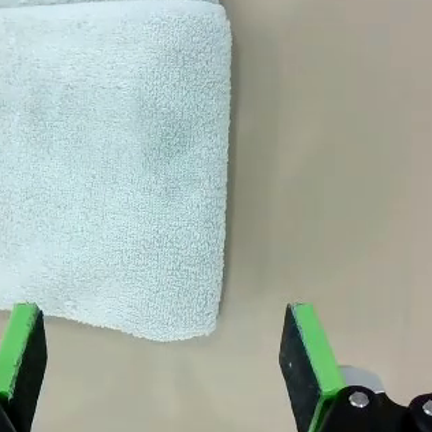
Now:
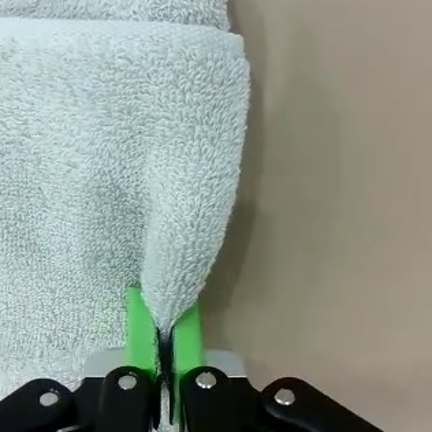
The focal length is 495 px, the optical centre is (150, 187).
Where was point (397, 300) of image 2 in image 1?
[335, 171]
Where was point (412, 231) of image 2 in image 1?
[338, 125]
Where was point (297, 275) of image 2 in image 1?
[268, 158]
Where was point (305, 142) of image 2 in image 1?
[267, 73]
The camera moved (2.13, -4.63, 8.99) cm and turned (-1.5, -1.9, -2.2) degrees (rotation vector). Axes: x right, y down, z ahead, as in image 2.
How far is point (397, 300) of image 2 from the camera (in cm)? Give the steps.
Match in image 1: (335, 171)
Lens distortion: too large to triangulate
Depth ≈ 14.2 cm
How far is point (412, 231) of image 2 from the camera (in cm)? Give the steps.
Match in image 1: (338, 125)
Lens distortion: too large to triangulate
Depth ≈ 13.6 cm
